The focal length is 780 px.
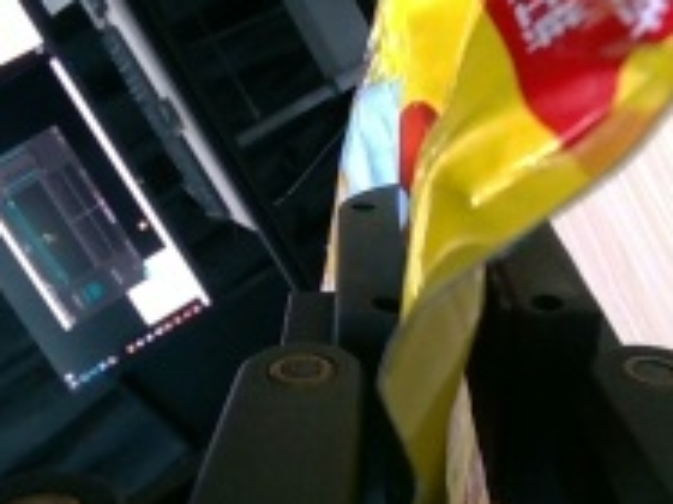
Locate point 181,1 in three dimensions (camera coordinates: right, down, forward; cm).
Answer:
(-39.1, -63.8, 202.2)

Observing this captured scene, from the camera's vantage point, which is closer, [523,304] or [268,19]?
[523,304]

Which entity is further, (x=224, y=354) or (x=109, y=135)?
(x=224, y=354)

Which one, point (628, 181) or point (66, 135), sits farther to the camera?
point (66, 135)

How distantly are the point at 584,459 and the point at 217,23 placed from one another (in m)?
2.082

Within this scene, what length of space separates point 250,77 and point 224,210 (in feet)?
1.674

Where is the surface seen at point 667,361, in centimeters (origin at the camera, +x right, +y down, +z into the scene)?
(3.4, 1.1, 7.7)

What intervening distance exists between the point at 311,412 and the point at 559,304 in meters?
0.031

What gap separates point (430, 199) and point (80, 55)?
6.266 ft

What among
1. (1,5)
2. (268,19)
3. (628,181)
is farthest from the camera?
(268,19)

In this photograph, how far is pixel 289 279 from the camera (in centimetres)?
128.3

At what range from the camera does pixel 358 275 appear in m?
0.096

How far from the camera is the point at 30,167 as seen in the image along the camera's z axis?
5.667ft

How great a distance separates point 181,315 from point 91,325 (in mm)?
197

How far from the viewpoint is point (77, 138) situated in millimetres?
1734

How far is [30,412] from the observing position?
7.217 feet

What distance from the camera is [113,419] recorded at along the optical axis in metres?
2.239

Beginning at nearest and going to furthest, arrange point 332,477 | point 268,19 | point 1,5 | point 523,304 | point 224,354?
point 332,477
point 523,304
point 1,5
point 224,354
point 268,19

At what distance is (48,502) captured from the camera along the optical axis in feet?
0.205

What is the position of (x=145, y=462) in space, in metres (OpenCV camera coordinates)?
(-0.542, 0.604, 2.271)

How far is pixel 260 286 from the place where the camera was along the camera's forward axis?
6.082ft

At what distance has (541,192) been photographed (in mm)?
72

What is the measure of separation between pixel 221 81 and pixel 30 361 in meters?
0.924
